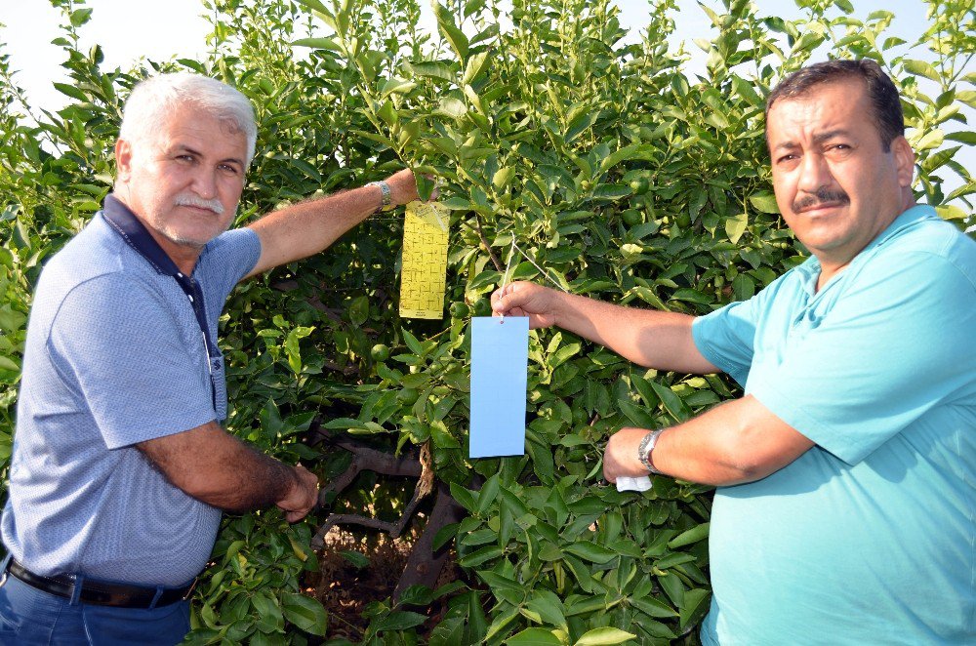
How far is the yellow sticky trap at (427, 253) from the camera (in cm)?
219.7
